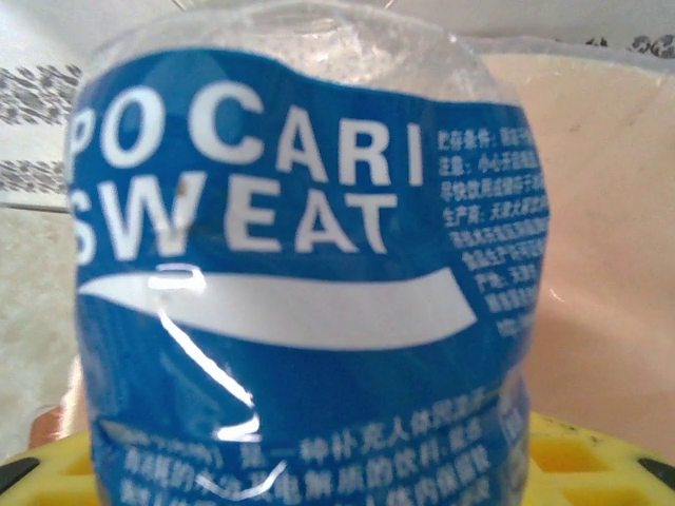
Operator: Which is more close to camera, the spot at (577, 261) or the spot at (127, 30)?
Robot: the spot at (577, 261)
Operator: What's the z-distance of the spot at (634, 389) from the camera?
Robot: 23.2 cm
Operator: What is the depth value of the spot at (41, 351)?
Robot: 51.3 cm
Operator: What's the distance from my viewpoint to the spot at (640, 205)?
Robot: 17.4 cm
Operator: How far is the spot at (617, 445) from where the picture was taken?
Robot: 6.7 cm
